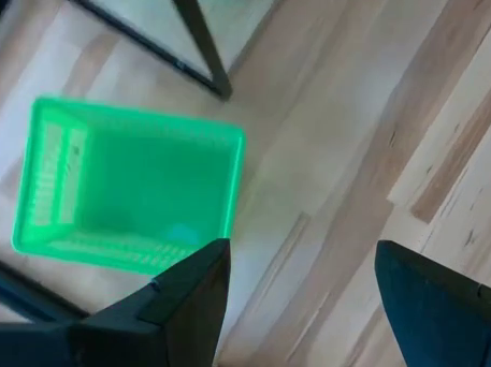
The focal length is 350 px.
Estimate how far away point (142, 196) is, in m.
0.299
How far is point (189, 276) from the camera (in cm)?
7.8
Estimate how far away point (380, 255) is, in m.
0.104
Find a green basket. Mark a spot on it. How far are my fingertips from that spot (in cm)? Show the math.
Where the fingertips would meet: pixel (310, 257), depth ≈ 11.0 cm
Green basket: pixel (131, 177), depth ≈ 29.8 cm
Forward = object depth - fingertip depth = 29.8 - 11.0 = 18.8 cm
Right of the fingertips ≈ -13.6 cm
Down from the fingertips ≈ -3.5 cm
Straight-line distance = √(forward² + right² + down²) = √(18.8² + (-13.6)² + (-3.5)²) = 23.5 cm
